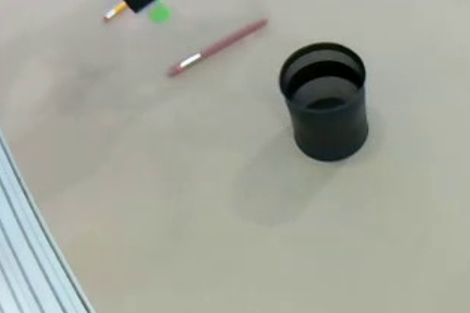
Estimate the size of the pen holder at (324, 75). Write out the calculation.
Real span ≈ 12.1 cm
Edges: (320, 43), (326, 160)
Span in pixels = √((326 - 320)² + (160 - 43)²) = 117 px
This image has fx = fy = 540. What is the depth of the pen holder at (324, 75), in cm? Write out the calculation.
Distance from the camera = focal length × real span / span in pixels = 540 × 12.1 / 117 = 55.8 cm
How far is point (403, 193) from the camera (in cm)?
55.4
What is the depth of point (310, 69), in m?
0.535
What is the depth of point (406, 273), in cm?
52.5
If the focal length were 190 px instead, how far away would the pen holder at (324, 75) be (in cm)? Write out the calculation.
Distance from the camera = focal length × real span / span in pixels = 190 × 12.1 / 117 = 19.6 cm
